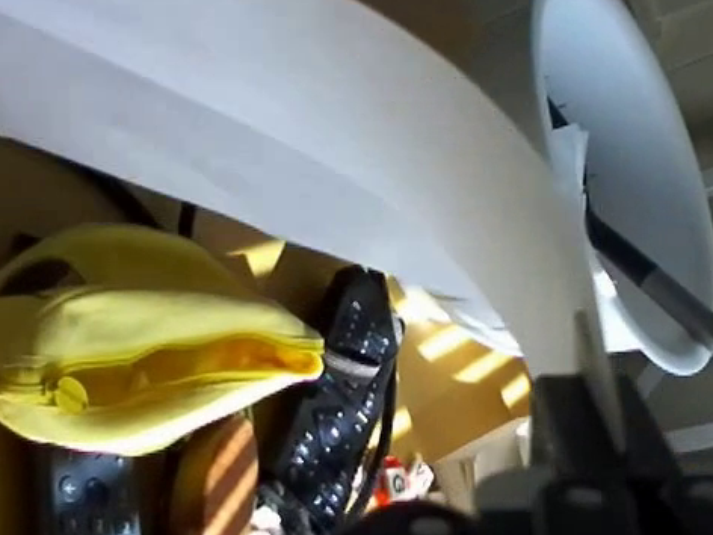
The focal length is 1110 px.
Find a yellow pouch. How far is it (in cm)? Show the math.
Pixel: (124, 346)
Edge pixels: (82, 225), (180, 438)
Apparent size = sqrt((180 - 82)**2 + (438 - 225)**2) = 234 px
Physical size ~ 9.5 cm
Depth = focal length * physical size / apparent size = 1110 * 9.5 / 234 = 45.1 cm
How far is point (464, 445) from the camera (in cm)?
72.2
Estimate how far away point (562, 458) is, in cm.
14.3
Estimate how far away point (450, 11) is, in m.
0.88
